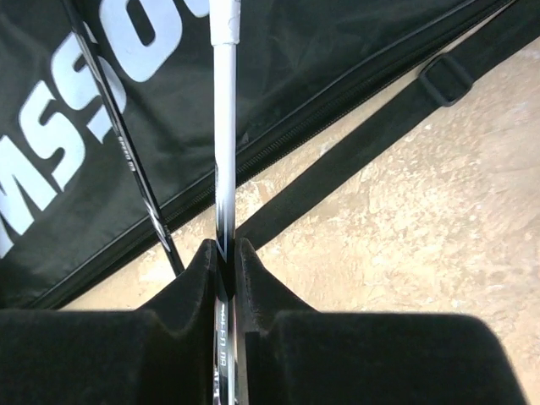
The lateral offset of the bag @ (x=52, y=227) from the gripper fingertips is 11.5 centimetres left.
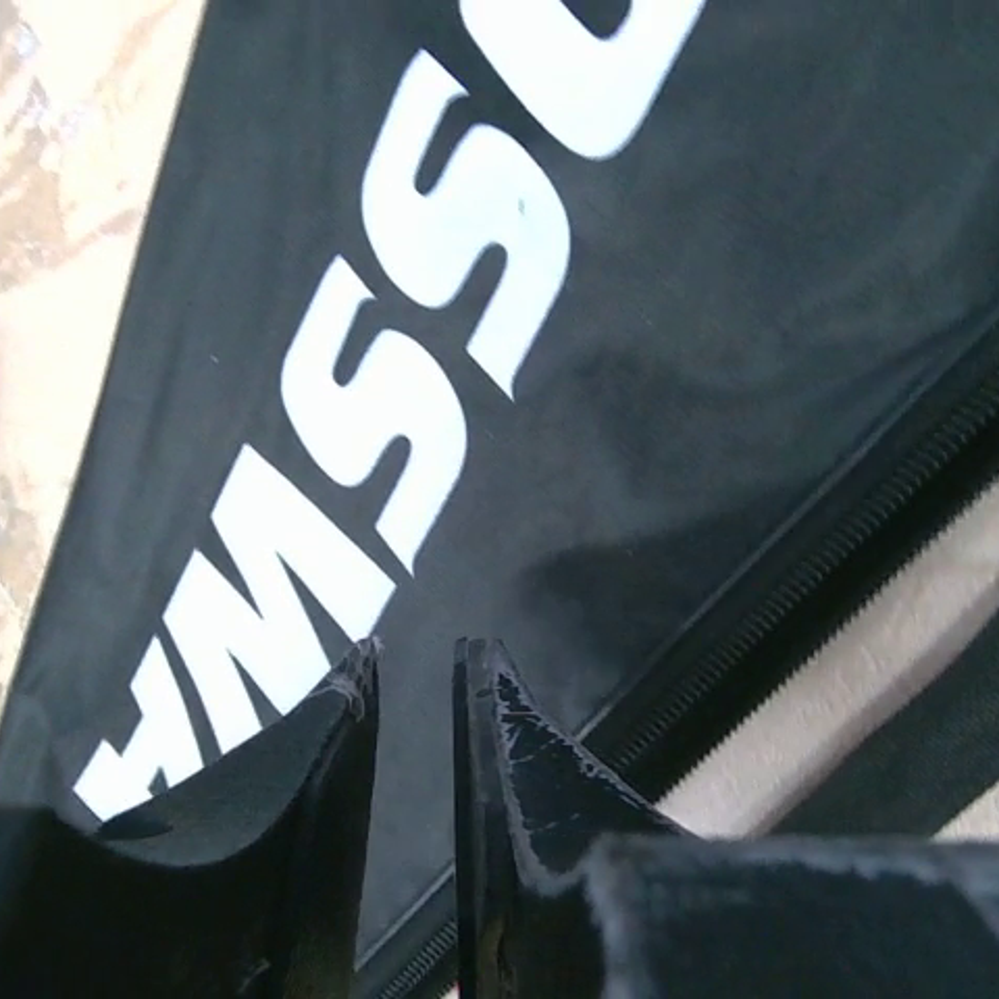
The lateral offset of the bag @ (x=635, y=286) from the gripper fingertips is 3.5 centimetres right.
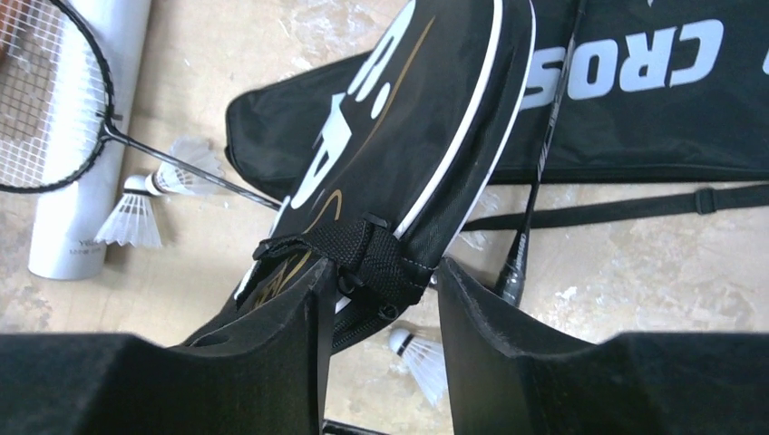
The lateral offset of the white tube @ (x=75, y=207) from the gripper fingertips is 32.3 centimetres left.
